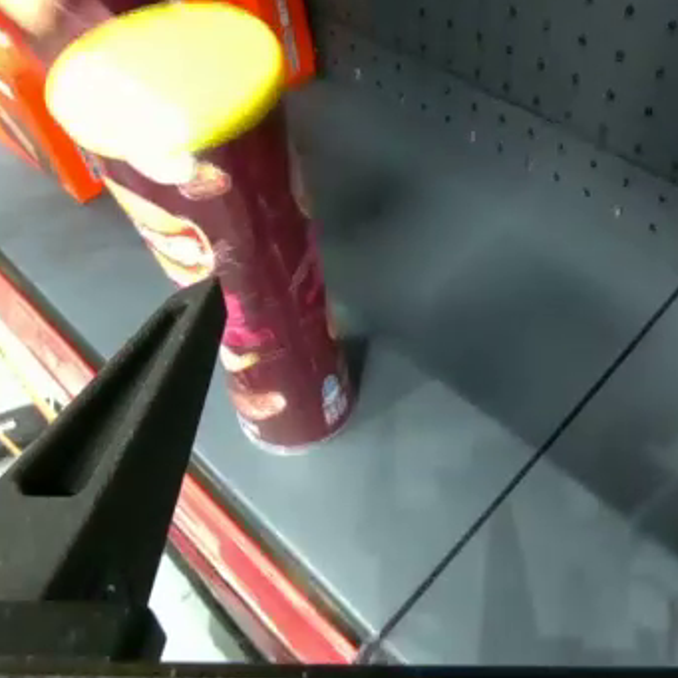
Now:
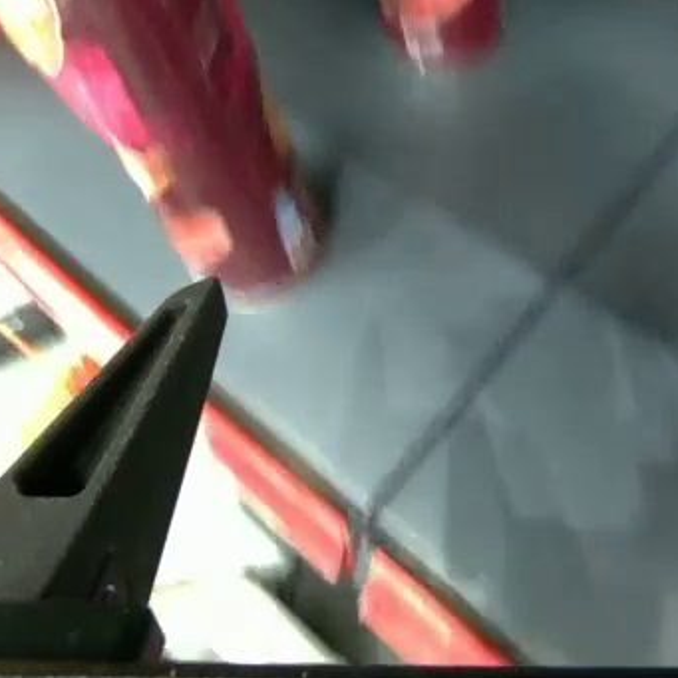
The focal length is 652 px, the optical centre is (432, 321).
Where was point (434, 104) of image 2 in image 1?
[446, 293]
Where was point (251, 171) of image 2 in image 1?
[311, 356]
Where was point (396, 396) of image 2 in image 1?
[402, 538]
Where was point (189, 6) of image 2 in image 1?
[296, 258]
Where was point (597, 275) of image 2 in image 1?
[570, 446]
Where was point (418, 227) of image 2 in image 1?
[428, 395]
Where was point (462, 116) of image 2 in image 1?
[468, 305]
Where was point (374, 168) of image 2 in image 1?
[395, 342]
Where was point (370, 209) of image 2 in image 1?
[390, 377]
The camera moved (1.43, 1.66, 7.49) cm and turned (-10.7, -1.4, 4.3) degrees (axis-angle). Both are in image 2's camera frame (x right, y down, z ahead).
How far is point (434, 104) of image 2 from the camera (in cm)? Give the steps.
Same point in image 1: (446, 293)
Lens distortion: small
With the camera's turn undone = (446, 293) rotated by (10.7, 1.4, -4.3) degrees = (456, 167)
Parallax in y = 167 − 104 = 63 px
Pixels from centre = 167 − 321 = -154 px
Depth = (focal length × move down − pixels from centre × move ahead) / parallax = (652 × 1.66 − (-154) × 7.49) / 63 = (1082.32 − (-1153.46)) / 63 = 2235.78 / 63 = 35.5 cm
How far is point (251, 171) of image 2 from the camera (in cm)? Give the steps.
Same point in image 1: (311, 356)
Lens distortion: small
With the camera's turn undone = (311, 356) rotated by (10.7, 1.4, -4.3) degrees = (325, 242)
Parallax in x = 325 − 251 = 74 px
Pixels from centre = 325 − 432 = -107 px
Depth = (focal length × move right − pixels from centre × move ahead) / parallax = (652 × 1.43 − (-107) × 7.49) / 74 = (932.36 − (-801.43)) / 74 = 1733.79 / 74 = 23.4 cm
